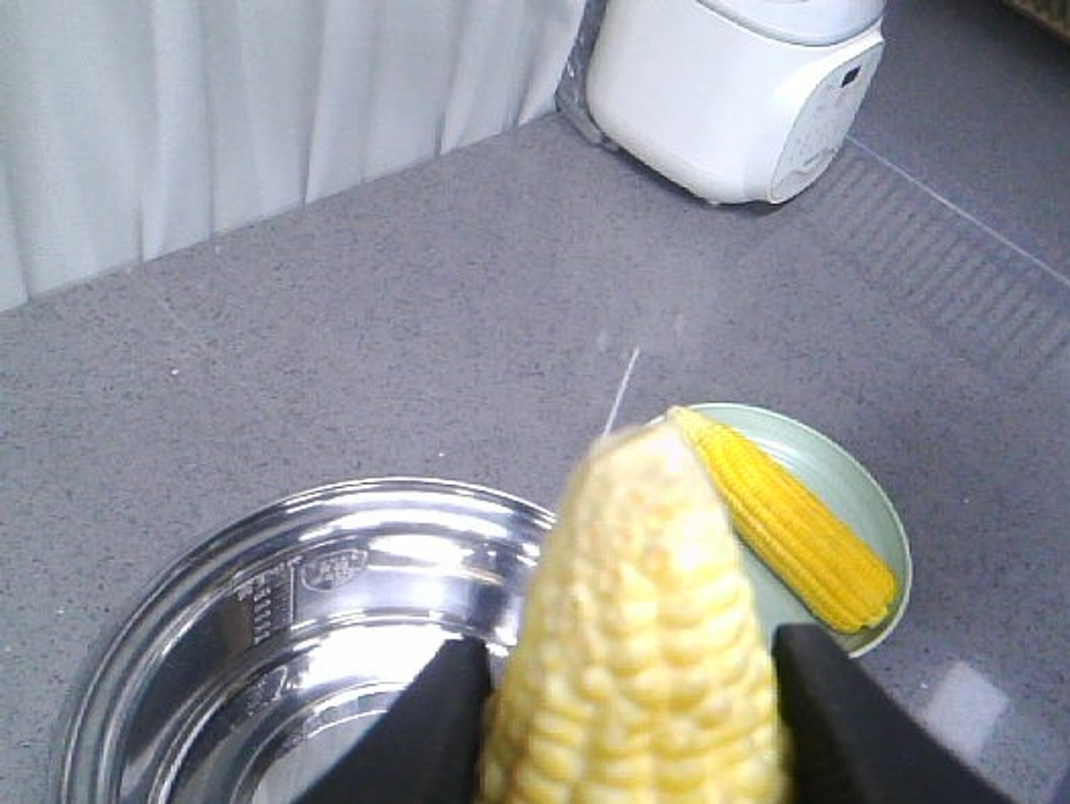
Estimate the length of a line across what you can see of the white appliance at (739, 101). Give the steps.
Real size ≈ 23.3 cm
Edges: (588, 101), (861, 101)
Apparent size = 861 − 588 = 273 px
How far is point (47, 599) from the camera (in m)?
0.49
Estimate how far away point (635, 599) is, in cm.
9.4
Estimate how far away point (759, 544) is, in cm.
60.9
